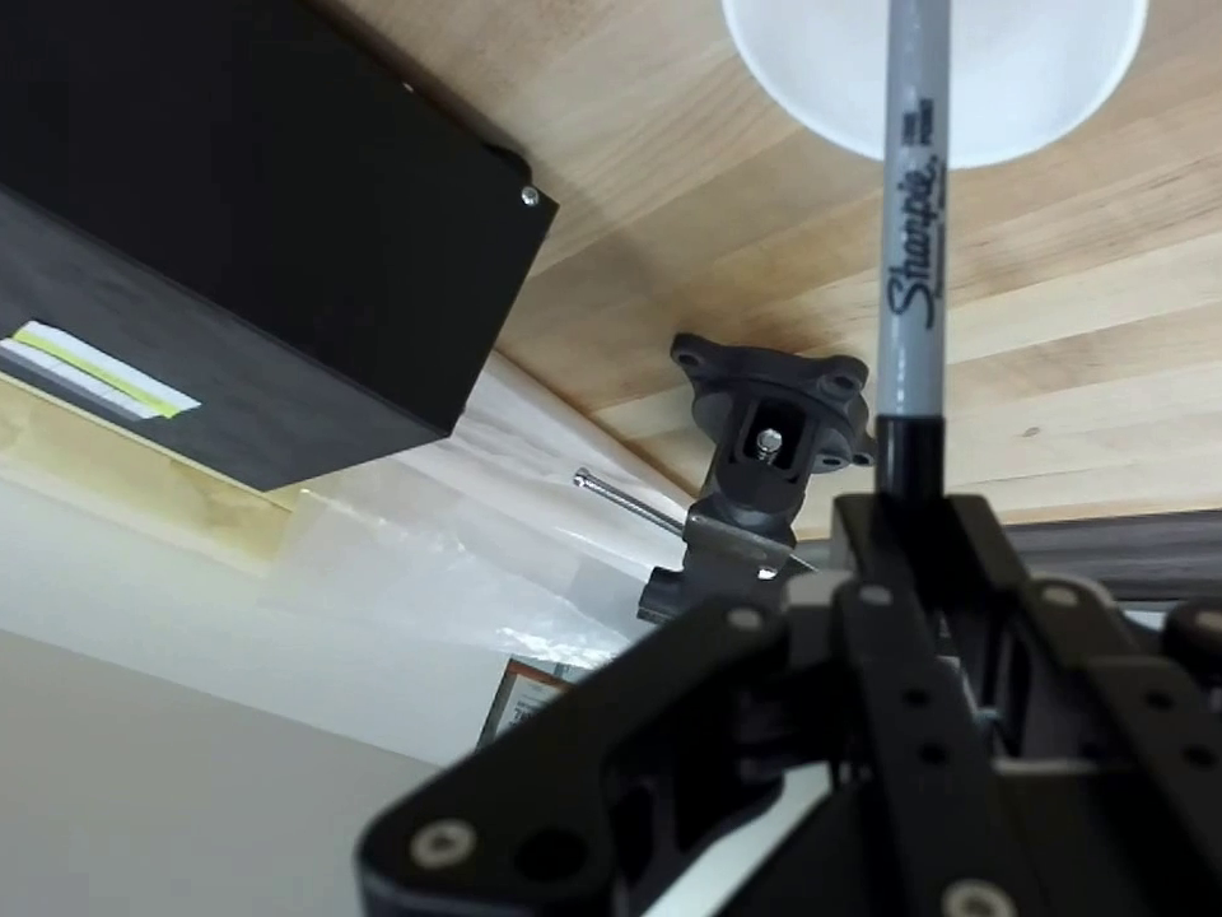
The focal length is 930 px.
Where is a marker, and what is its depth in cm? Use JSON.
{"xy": [913, 274], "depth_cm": 15.9}
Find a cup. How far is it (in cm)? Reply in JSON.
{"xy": [1035, 78], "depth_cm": 21.0}
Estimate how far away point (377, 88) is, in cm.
40.0
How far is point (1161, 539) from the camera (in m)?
2.599
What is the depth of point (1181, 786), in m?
0.084
